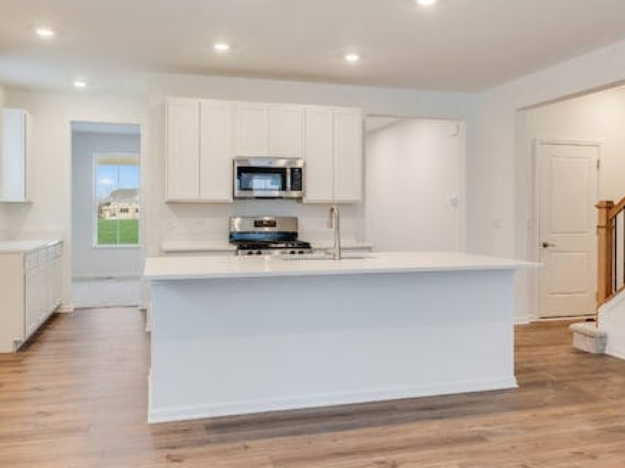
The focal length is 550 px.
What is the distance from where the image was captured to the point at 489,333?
3757 millimetres

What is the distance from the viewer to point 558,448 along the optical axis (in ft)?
9.21

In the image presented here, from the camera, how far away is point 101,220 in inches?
394

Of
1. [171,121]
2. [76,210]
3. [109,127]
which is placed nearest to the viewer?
[171,121]

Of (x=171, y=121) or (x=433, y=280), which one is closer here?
(x=433, y=280)

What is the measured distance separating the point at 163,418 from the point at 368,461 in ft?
4.04

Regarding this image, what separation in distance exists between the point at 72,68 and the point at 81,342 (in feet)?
8.62

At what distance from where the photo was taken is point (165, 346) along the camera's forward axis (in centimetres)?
318

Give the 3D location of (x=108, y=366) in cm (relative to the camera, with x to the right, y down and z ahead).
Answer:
(-158, 103, 430)

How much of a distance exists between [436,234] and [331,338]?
13.1 ft

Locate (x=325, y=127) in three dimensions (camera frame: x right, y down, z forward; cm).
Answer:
(13, -110, 555)

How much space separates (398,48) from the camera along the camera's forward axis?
449cm

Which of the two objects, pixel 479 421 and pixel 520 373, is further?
pixel 520 373

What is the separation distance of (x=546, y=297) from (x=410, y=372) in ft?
10.7

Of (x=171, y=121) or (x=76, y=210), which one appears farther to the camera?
(x=76, y=210)

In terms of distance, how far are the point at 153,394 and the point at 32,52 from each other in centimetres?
332

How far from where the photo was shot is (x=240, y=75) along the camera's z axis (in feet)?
17.8

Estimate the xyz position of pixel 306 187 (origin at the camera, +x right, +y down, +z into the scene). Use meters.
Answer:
(-0.06, -0.48, 5.54)

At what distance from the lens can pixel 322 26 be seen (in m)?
3.98

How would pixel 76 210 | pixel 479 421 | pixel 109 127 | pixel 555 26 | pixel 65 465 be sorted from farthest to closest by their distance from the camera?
1. pixel 76 210
2. pixel 109 127
3. pixel 555 26
4. pixel 479 421
5. pixel 65 465

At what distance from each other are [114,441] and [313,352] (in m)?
1.22

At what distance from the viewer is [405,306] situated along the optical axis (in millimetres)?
3577

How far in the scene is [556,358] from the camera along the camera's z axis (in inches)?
179
